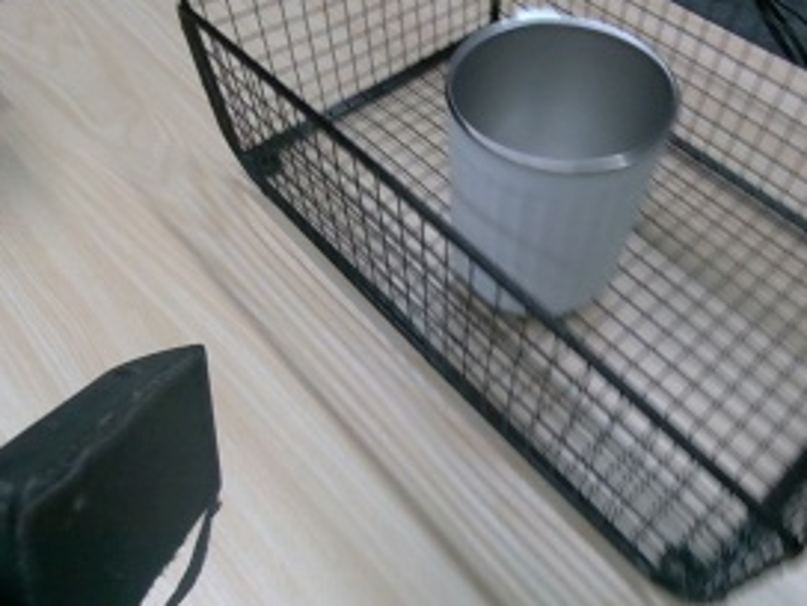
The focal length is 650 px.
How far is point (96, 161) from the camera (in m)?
0.371
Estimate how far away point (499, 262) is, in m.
0.265
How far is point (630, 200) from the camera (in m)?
0.239
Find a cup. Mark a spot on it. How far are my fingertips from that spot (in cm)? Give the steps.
Where the fingertips would meet: pixel (521, 360), depth ≈ 11.2 cm
Cup: pixel (556, 191), depth ≈ 22.2 cm
Forward = object depth − fingertip depth = 22.2 − 11.2 = 11.0 cm
Right of the fingertips ≈ 2.1 cm
Down from the fingertips ≈ -5.2 cm
Total distance = √(forward² + right² + down²) = √(11.0² + 2.1² + (-5.2)²) = 12.3 cm
